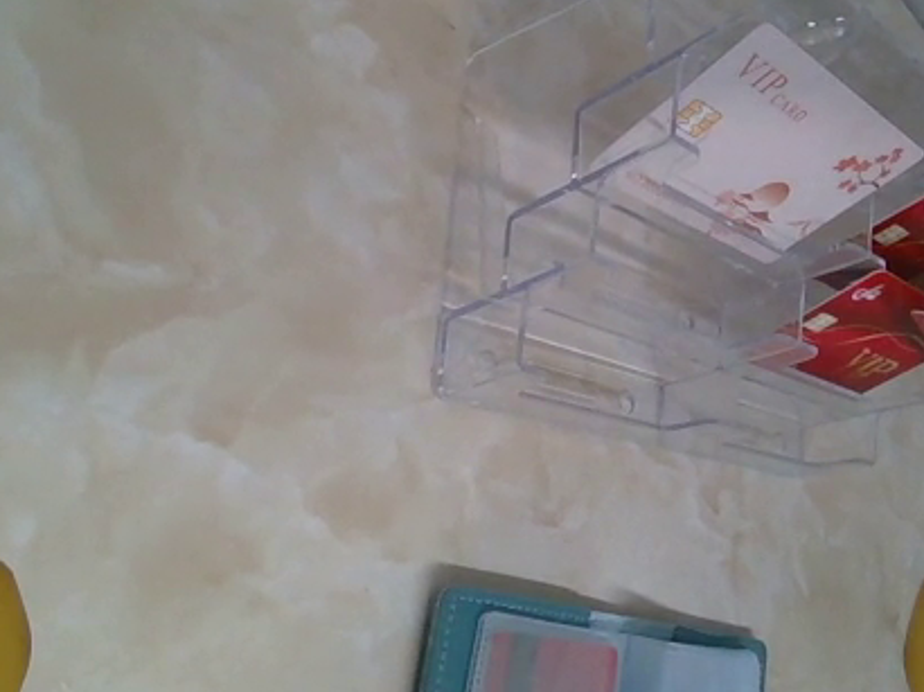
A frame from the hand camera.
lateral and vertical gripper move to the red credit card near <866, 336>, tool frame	13.8 centimetres right / 7.6 centimetres down.
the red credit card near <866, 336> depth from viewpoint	30.4 centimetres.
